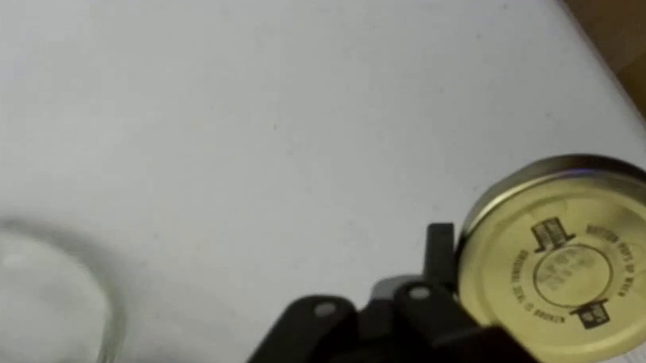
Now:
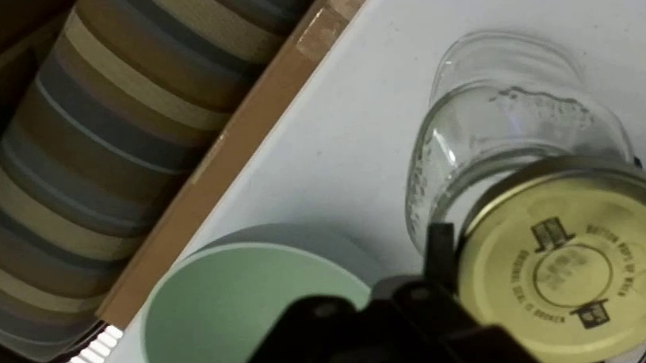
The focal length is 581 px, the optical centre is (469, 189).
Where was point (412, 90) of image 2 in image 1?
out of view
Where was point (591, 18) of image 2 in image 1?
[134, 215]
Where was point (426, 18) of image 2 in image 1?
out of view
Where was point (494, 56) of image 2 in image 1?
out of view
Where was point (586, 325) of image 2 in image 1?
moved
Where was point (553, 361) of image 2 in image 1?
moved
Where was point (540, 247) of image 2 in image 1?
moved
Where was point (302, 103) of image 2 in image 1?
out of view
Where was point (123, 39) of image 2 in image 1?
out of view
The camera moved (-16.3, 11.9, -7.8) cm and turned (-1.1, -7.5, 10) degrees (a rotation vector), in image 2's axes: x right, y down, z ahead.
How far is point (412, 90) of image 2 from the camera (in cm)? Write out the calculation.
In image 1: out of view, so can't triangulate
Depth by eye ≈ 33.5 cm
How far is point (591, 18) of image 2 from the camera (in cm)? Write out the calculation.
In image 1: (134, 215)
Lens distortion: small
Corrected for the turn = (134, 215) rotated by (1.1, 7.5, -10) degrees = (237, 250)
Shift in x = 237 - 591 = -354 px
Pixels from centre = 237 - 469 = -232 px
Depth = (focal length × move right - pixels from centre × move ahead) / shift = (581 × (-16.3) - (-232) × (-7.8)) / (-354) = (-9470.3 - 1809.6) / (-354) = -11279.9 / (-354) = 31.9 cm
